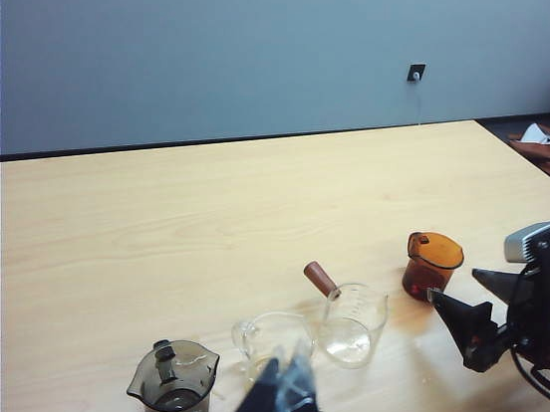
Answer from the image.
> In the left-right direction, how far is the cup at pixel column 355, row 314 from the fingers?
4 centimeters right
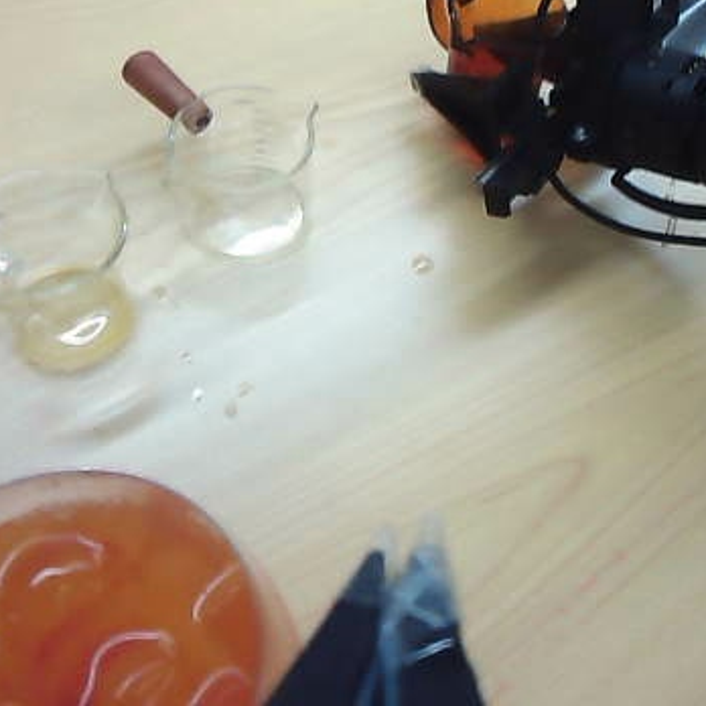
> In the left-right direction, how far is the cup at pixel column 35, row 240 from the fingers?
19 centimeters left
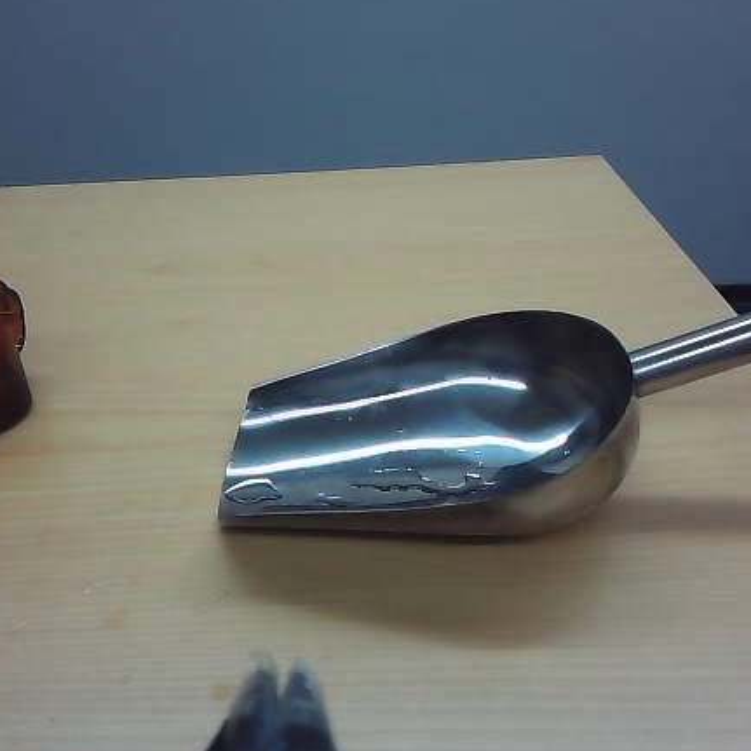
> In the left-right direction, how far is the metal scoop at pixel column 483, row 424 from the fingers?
6 centimeters right
